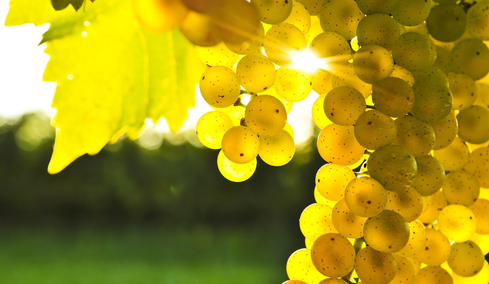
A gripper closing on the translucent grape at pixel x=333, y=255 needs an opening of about 0.5 inches.
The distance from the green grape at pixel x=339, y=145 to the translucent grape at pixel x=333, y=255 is 1.4 inches.
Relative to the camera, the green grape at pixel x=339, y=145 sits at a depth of 7.3 inches.
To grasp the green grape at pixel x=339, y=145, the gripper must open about 0.6 inches.
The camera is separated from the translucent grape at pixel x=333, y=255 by 6.9 inches.
